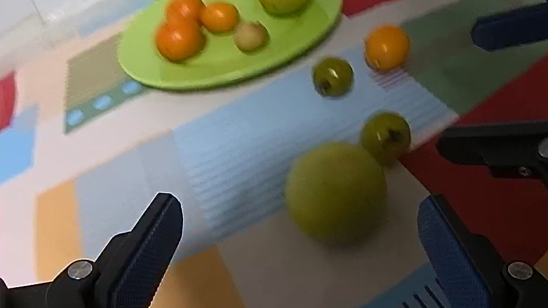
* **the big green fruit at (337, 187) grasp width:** 1.8 inches
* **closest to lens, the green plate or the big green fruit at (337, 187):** The big green fruit
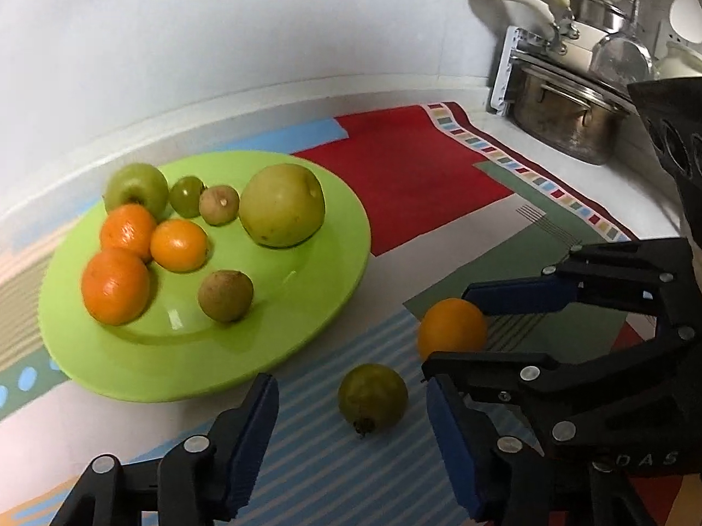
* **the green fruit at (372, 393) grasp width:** 1.1 inches
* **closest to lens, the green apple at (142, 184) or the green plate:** The green plate
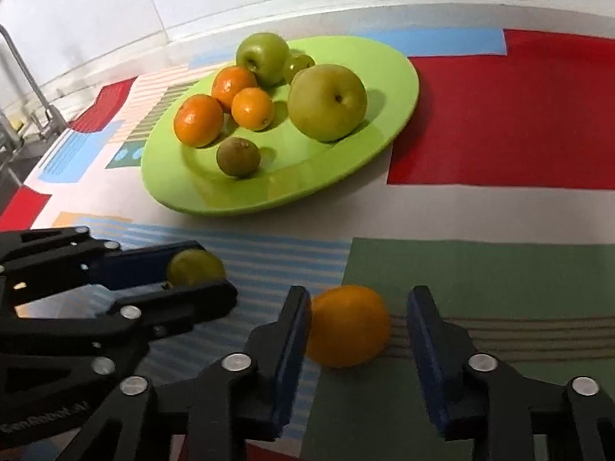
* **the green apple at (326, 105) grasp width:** 1.9 inches
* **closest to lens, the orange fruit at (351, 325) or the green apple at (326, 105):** The orange fruit
